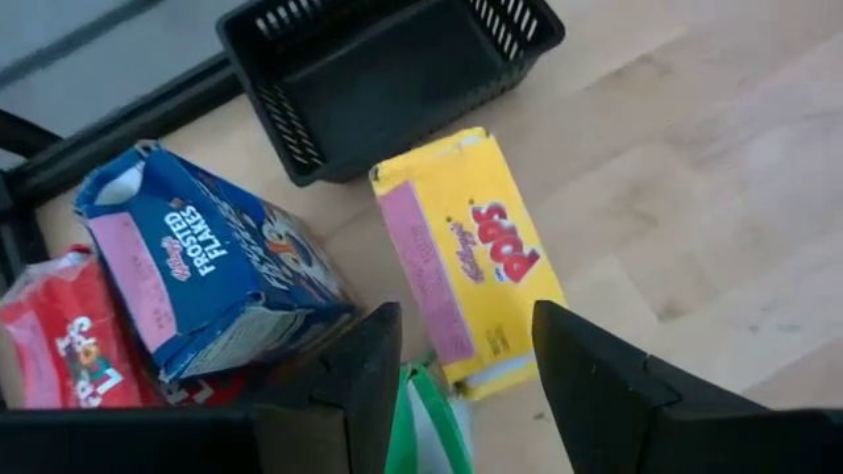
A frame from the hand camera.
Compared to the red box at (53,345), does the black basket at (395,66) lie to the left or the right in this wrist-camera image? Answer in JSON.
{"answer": "right"}

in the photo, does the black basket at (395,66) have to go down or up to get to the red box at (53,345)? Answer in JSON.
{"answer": "down"}

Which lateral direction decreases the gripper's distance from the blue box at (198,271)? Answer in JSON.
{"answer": "left"}

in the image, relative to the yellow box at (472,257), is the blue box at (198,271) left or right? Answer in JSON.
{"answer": "left"}

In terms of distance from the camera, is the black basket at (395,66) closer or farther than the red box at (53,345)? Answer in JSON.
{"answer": "farther"}

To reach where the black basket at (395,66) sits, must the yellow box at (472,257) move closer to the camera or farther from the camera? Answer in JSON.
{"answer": "farther"}

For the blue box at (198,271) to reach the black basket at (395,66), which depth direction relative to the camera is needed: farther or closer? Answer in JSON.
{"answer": "farther"}

